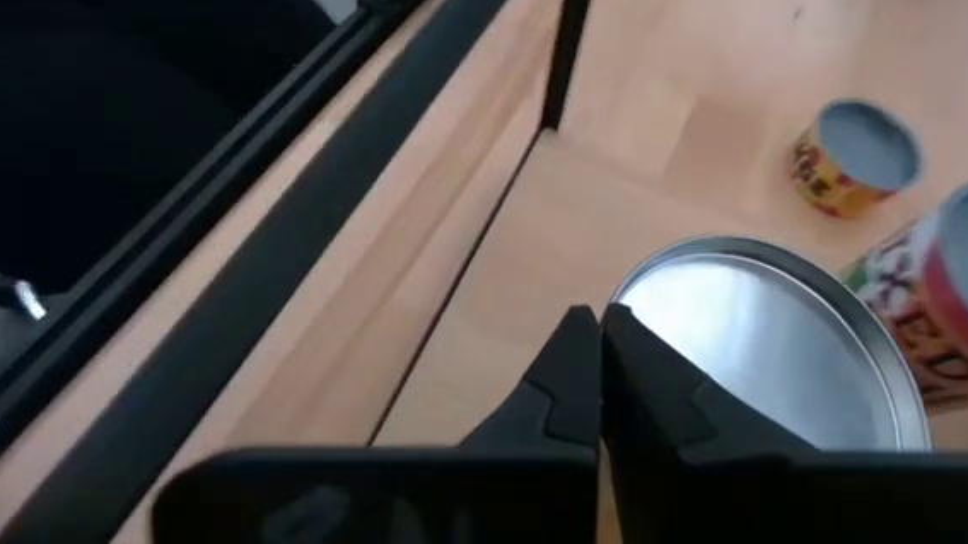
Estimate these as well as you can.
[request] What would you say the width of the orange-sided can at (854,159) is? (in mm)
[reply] ~73 mm.
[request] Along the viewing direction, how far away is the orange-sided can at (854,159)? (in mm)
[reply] ~308 mm.
